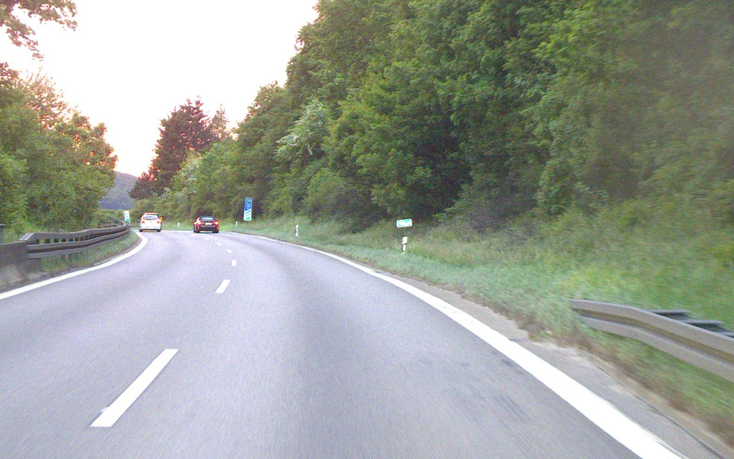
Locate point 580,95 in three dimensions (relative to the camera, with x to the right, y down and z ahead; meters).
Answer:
(5.90, -3.69, 43.45)

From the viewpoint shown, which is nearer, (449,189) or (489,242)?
(489,242)

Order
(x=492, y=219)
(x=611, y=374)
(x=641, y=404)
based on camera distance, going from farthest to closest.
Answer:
(x=492, y=219), (x=611, y=374), (x=641, y=404)

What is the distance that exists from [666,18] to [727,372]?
78.5ft

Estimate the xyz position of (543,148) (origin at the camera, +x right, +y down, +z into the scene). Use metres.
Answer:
(5.95, -2.73, 53.03)

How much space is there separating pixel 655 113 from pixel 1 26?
2009 centimetres

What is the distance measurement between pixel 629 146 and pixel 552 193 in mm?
8277

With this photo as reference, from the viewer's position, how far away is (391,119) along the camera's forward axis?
6790 centimetres

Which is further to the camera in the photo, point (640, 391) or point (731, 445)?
point (640, 391)

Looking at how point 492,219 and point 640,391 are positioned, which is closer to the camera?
point 640,391

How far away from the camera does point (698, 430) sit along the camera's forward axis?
11.5 meters

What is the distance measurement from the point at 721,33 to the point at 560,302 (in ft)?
48.6

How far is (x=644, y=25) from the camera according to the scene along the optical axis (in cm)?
3619

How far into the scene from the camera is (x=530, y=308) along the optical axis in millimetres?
22603

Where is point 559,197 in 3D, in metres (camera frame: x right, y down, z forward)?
(5.58, -0.92, 45.46)

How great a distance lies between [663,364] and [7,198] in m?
44.3

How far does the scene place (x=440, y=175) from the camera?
6618 cm

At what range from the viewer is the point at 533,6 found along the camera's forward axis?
53.2 m

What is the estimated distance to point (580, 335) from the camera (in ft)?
60.1

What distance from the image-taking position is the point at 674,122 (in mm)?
35127

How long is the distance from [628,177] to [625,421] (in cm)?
3473

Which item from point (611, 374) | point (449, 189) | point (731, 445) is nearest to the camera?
point (731, 445)

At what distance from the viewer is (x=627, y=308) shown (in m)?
17.2
